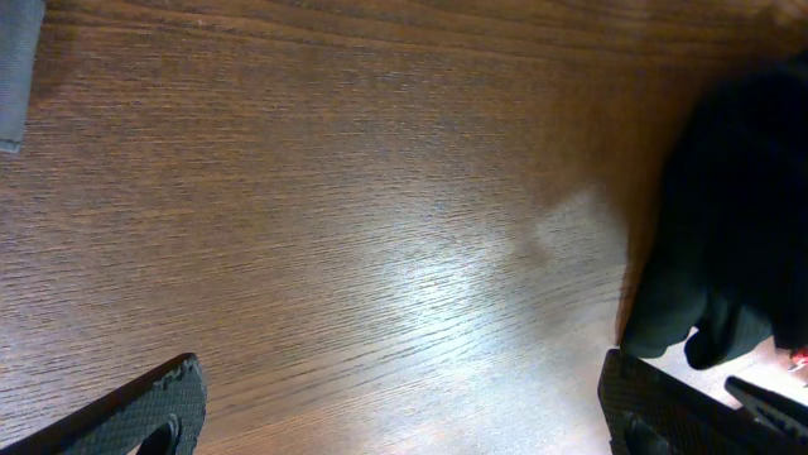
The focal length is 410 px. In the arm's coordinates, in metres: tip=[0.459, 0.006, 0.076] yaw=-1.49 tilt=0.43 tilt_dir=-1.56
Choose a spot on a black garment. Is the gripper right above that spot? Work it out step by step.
Black garment: pixel (725, 273)
Spot straight below the gripper: (312, 221)
Gap right in the picture ≈ 0.241 m
Gap up in the picture ≈ -0.067 m
Picture right, in the arm's axes = (cos(yaw), sin(yaw)) = (cos(-1.49), sin(-1.49)) = (0.081, -0.997)
Picture up, in the arm's axes = (-sin(yaw), cos(yaw)) = (0.997, 0.081)
Move = gap right × picture right + gap up × picture up = 0.241 × (0.081, -0.997) + (-0.067) × (0.997, 0.081) = (-0.047, -0.246) m
New position = tip + move = (0.459, 0.006) + (-0.047, -0.246) = (0.412, -0.240) m
Distance to move = √((-0.047)² + (-0.246)²) = 0.250 m
Lined up (within 0.02 m)? 0.250 ≥ 0.02, so no
